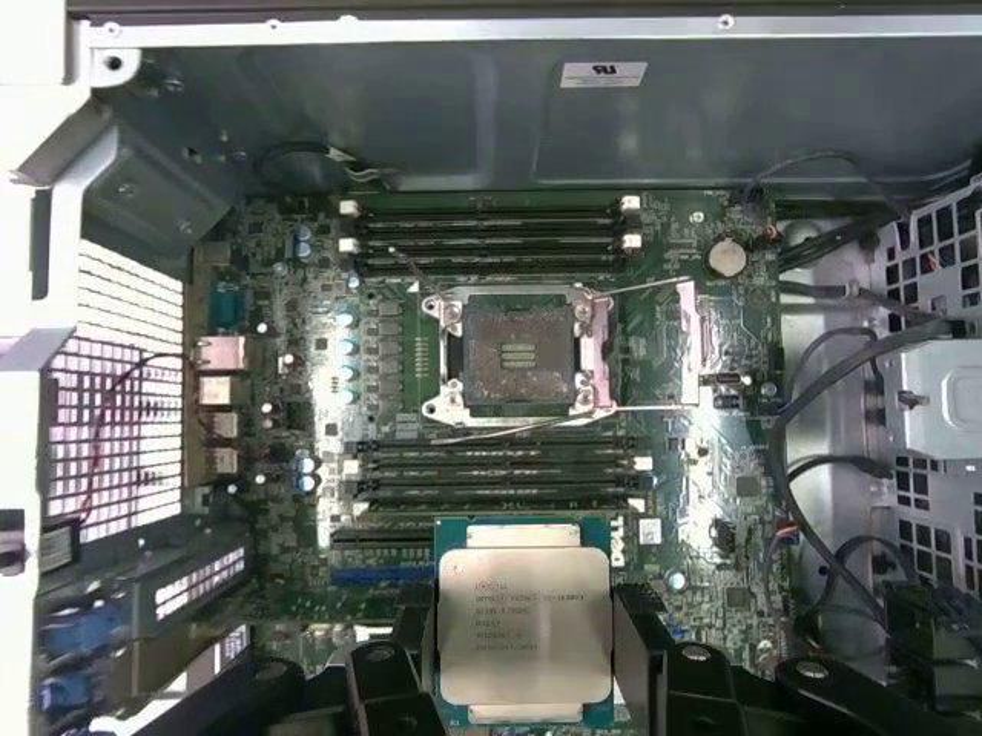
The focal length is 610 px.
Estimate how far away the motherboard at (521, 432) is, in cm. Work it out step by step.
Actual size ≈ 29.6 cm
Opposite edges: (204, 435), (765, 430)
Apparent size = √((765 - 204)² + (435 - 430)²) = 561 px
Distance = focal length × actual size / apparent size = 610 × 29.6 / 561 = 32.2 cm
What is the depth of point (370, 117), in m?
0.247
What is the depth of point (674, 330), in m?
0.330
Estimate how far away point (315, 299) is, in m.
0.331
